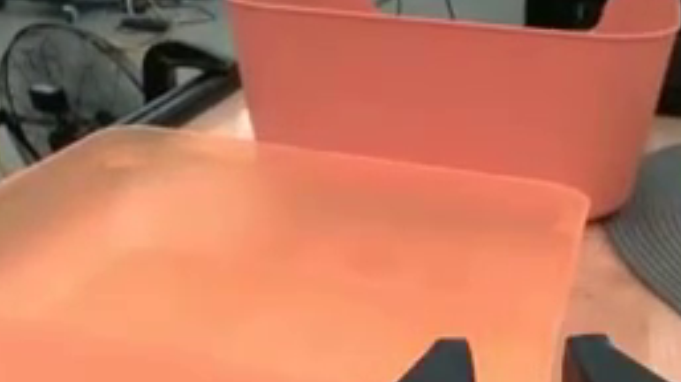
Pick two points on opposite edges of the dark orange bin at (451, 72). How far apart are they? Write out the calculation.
Real size ~ 24.5 cm
Edges: (238, 69), (656, 103)
Size in the image = sqrt((656 - 238)**2 + (103 - 69)**2) = 419 px
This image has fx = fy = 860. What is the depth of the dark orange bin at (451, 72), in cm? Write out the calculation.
Distance from the camera = focal length * real size / size in the image = 860 * 24.5 / 419 = 50.3 cm
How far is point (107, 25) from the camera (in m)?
4.004
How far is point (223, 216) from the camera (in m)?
0.460
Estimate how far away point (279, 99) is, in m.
0.515
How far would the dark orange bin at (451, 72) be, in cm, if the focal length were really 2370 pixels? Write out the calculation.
Distance from the camera = focal length * real size / size in the image = 2370 * 24.5 / 419 = 138.6 cm
